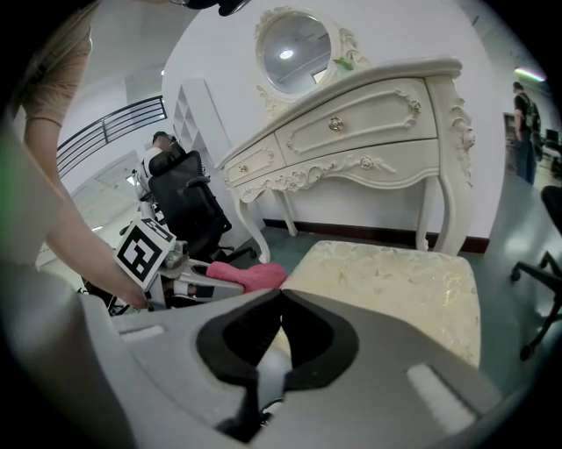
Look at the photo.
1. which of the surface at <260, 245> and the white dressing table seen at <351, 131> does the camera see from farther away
The surface at <260, 245> is further.
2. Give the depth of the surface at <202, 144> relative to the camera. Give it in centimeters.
Roughly 119.4 centimeters from the viewpoint.
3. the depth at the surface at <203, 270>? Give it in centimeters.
That's 20.7 centimeters.
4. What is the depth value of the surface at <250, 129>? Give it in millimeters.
The camera is 977 millimeters from the surface at <250, 129>.
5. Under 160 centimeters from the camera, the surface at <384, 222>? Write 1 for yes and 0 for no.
1
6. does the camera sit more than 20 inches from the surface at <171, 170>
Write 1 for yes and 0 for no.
1
